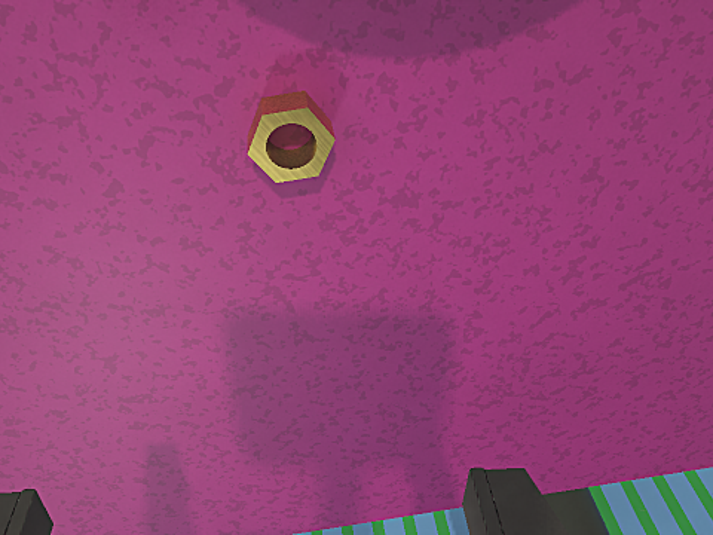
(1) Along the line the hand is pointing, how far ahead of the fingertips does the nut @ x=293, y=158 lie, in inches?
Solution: 2.4 inches
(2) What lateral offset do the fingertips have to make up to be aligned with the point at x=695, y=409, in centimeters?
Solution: Right by 14.5 centimeters
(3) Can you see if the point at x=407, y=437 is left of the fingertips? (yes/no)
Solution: No
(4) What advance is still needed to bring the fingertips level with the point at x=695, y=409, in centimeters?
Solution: 7.5 centimeters
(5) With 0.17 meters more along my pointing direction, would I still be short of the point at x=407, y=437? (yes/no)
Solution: No
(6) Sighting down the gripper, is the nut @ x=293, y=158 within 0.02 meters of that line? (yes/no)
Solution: No
